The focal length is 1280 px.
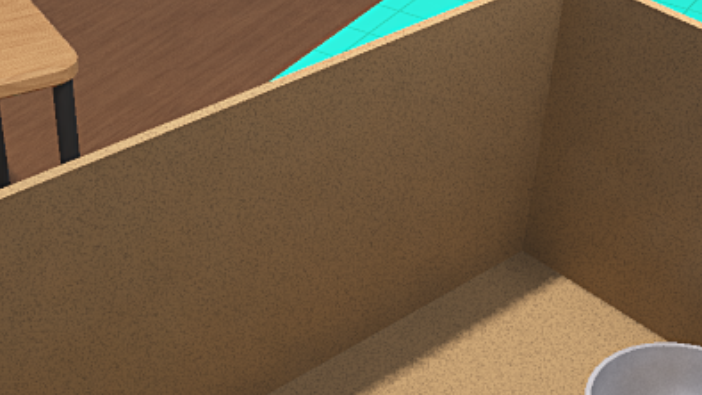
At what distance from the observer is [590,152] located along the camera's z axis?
2.775 feet

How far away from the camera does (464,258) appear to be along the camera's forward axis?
0.879 meters

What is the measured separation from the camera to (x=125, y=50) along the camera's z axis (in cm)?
268.6

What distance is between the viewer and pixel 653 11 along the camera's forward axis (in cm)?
76.9
